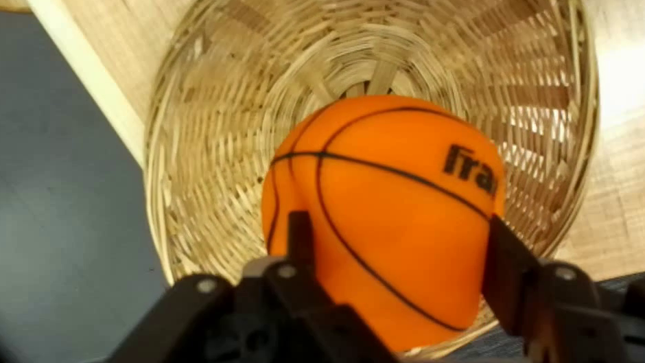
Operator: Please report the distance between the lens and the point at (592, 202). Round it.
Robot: 25 centimeters.
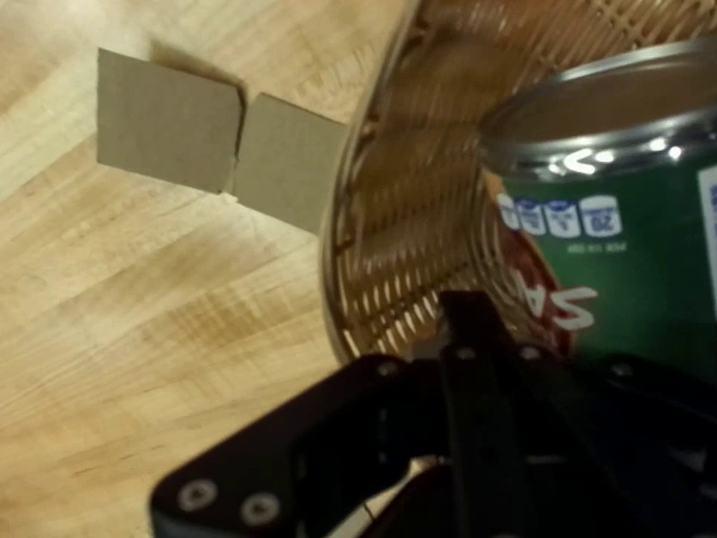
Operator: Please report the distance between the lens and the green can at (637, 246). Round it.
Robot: 11 centimeters.
